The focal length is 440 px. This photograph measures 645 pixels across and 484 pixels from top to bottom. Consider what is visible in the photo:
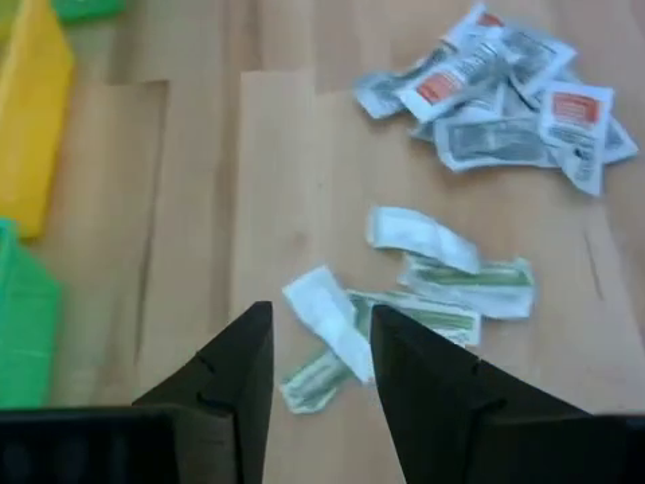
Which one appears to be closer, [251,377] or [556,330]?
[251,377]

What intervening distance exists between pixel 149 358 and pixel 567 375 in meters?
0.183

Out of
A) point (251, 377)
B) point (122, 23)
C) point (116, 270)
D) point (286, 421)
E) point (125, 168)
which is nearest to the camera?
point (251, 377)

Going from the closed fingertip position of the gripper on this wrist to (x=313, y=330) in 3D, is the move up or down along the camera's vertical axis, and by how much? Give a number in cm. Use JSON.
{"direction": "down", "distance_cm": 2.0}

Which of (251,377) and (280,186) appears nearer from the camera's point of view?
(251,377)

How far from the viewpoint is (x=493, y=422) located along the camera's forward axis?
0.189 ft

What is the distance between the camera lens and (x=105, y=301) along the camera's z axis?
0.208 m

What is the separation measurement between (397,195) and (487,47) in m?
0.091

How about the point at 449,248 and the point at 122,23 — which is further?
the point at 122,23

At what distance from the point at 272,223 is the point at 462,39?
14.5cm

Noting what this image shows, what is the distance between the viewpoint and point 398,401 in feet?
0.286

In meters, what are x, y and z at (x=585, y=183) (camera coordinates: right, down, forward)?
(0.122, -0.027, 0.213)

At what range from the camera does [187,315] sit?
0.204 m

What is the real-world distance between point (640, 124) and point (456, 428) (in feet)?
0.757

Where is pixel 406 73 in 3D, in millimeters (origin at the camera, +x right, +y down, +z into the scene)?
(45, -92, 243)

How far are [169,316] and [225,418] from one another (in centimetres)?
16.2

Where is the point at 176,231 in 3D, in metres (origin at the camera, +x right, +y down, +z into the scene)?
(-0.076, -0.005, 0.220)

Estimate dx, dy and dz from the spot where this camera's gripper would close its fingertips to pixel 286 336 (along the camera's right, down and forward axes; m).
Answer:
(-0.017, 0.023, 0.089)

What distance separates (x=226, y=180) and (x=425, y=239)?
106 millimetres

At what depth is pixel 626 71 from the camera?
24.1cm

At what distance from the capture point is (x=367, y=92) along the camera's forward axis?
239mm

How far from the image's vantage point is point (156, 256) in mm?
216

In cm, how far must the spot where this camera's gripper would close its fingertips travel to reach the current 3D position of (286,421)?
9.6

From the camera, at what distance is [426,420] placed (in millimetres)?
75

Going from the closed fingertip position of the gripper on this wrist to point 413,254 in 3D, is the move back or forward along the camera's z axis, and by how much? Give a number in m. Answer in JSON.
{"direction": "forward", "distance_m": 0.095}

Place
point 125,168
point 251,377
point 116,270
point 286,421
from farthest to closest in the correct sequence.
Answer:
point 125,168 → point 116,270 → point 286,421 → point 251,377

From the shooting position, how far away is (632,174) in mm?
220
